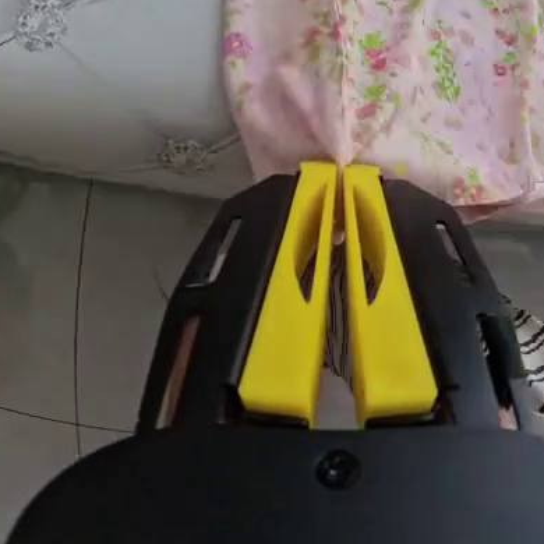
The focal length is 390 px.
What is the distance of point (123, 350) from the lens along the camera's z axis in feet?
3.28

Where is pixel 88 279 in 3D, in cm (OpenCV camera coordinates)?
(-46.4, 3.8, 96.4)

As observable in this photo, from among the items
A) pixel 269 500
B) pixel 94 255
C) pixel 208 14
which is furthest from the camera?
pixel 94 255

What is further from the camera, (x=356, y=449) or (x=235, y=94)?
(x=235, y=94)

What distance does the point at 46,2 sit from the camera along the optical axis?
164 mm

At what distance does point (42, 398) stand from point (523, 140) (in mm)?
1177

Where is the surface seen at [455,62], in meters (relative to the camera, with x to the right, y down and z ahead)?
(0.124, -0.140, 0.219)

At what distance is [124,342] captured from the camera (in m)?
1.00

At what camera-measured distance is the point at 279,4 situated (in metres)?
0.19

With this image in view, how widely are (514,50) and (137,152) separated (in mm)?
276

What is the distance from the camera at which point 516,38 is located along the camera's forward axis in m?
0.22

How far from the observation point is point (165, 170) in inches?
8.86

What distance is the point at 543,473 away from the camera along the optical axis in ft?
0.16

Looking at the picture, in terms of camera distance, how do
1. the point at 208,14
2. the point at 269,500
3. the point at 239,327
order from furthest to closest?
the point at 208,14, the point at 239,327, the point at 269,500

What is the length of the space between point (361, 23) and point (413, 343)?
214mm

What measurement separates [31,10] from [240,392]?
8.73 inches

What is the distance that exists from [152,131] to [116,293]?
85.4 cm

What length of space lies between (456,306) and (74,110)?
205mm

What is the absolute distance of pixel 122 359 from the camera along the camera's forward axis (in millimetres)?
1000

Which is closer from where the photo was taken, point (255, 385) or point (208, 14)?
point (255, 385)

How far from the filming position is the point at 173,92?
190 mm

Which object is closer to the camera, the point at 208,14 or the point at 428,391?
the point at 428,391

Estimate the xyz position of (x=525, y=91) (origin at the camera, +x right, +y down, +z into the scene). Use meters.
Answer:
(0.186, -0.126, 0.225)
